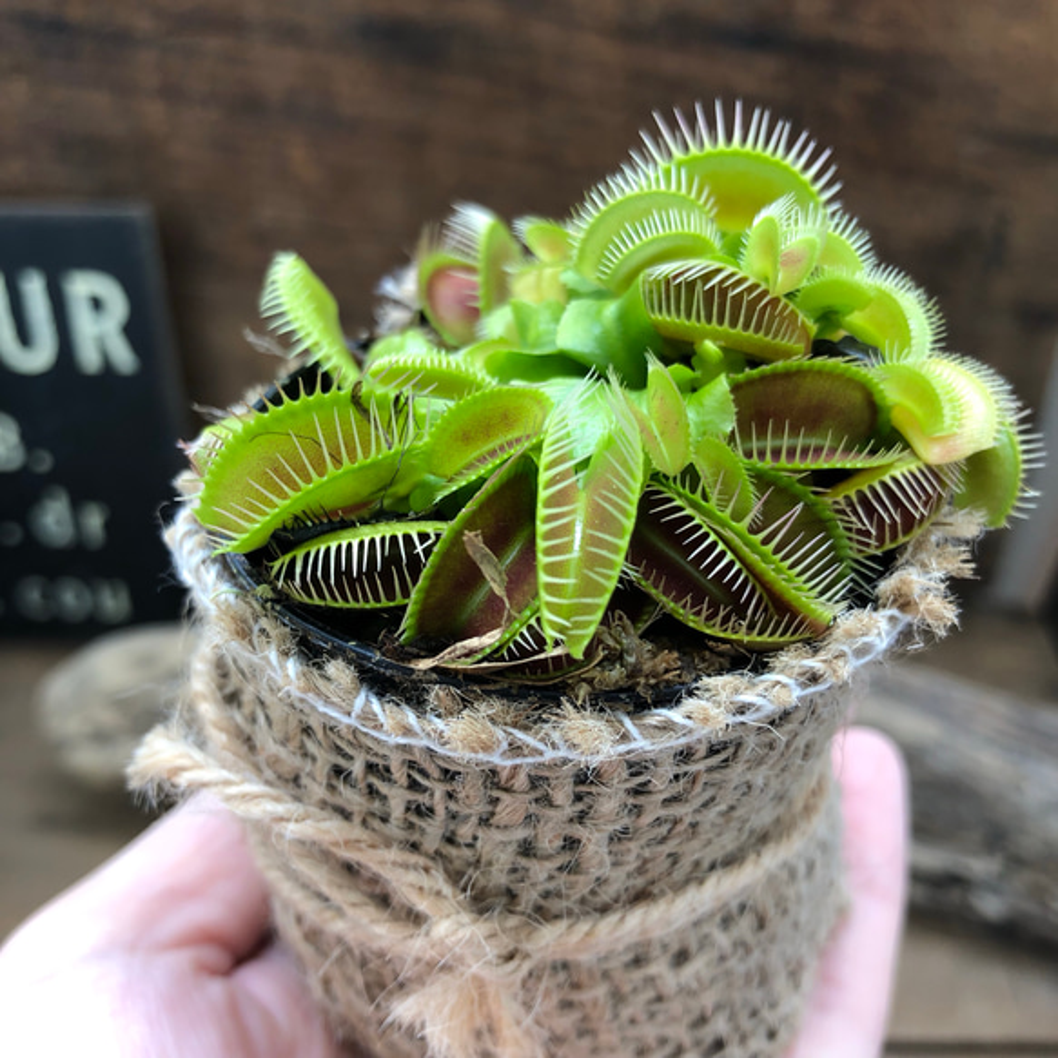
1. width of the green leaf @ column 587, row 516? Say it as you would aloud.
one centimetre
2. camera to the green leaf @ column 587, row 516 distance pls
Say it as you would aloud.
thirteen centimetres
